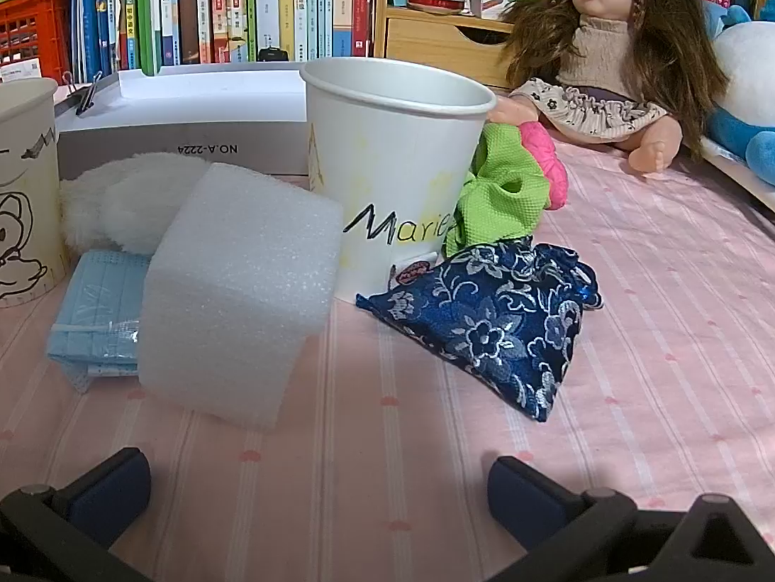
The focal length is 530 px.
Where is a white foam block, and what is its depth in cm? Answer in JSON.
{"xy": [242, 270], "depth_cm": 13.3}
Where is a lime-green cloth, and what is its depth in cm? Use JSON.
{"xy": [503, 200], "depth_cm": 21.2}
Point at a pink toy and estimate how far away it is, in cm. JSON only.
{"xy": [534, 135], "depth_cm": 23.6}
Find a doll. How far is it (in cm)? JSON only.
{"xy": [612, 56], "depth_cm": 37.6}
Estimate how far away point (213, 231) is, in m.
0.140
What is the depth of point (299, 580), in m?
0.126
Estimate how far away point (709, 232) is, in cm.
29.6
